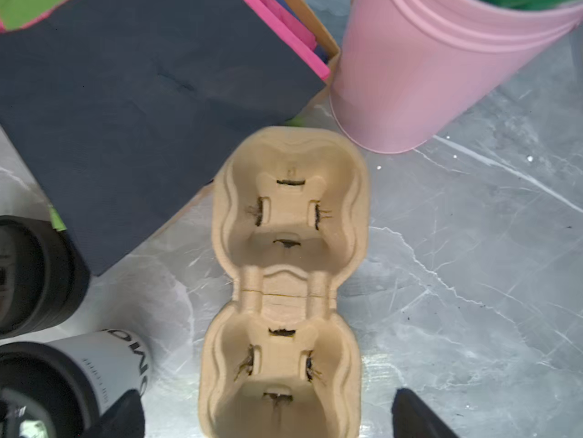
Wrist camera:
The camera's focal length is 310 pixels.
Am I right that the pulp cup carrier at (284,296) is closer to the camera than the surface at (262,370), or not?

Yes

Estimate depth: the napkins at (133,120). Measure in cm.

22.0 cm

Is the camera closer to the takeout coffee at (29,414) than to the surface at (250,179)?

Yes

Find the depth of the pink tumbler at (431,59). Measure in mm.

165 mm

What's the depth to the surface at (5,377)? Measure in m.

0.137 m

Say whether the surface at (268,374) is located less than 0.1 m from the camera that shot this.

No

